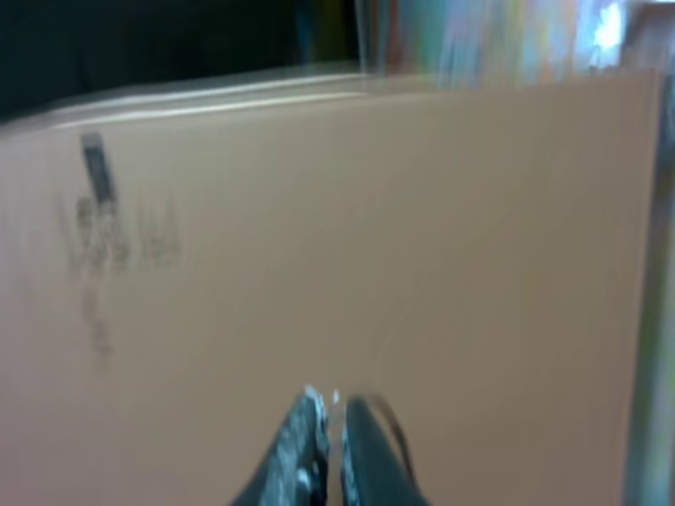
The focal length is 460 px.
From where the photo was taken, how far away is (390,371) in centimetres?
53.6

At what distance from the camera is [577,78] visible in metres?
0.469

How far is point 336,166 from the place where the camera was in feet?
1.485

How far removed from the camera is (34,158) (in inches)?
16.31

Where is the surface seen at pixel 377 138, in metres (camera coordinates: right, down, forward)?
(0.040, -0.113, 0.450)

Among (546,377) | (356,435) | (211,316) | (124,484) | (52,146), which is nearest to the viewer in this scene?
(356,435)

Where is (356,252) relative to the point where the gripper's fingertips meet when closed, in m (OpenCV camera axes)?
(0.020, -0.035, 0.390)

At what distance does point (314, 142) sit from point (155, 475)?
0.422 m

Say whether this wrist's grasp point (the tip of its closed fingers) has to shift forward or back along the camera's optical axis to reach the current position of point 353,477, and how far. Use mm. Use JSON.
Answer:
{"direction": "back", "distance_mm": 33}

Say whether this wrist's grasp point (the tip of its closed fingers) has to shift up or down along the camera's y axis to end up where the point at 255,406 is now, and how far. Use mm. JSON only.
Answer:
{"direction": "down", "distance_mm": 142}

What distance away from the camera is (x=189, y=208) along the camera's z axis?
0.449 metres

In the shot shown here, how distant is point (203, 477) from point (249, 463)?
0.057m

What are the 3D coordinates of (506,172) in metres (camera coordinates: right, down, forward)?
(0.181, -0.086, 0.485)

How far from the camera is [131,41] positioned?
100.8 centimetres

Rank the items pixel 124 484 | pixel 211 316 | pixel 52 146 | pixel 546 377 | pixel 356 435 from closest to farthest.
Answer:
pixel 356 435 → pixel 52 146 → pixel 211 316 → pixel 124 484 → pixel 546 377

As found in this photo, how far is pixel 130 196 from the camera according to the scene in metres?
0.437

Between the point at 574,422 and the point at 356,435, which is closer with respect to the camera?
the point at 356,435

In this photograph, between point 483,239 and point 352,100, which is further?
point 483,239

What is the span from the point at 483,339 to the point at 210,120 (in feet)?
1.275

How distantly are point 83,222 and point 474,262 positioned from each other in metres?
0.408

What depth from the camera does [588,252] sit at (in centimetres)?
53.2

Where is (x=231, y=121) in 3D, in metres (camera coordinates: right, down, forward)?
(-0.100, -0.124, 0.431)

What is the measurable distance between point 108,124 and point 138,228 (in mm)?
100

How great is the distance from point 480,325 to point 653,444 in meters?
0.345

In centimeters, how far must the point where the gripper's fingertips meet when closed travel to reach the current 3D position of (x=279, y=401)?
45.5

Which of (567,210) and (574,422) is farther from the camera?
(574,422)

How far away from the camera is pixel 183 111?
16.72 inches
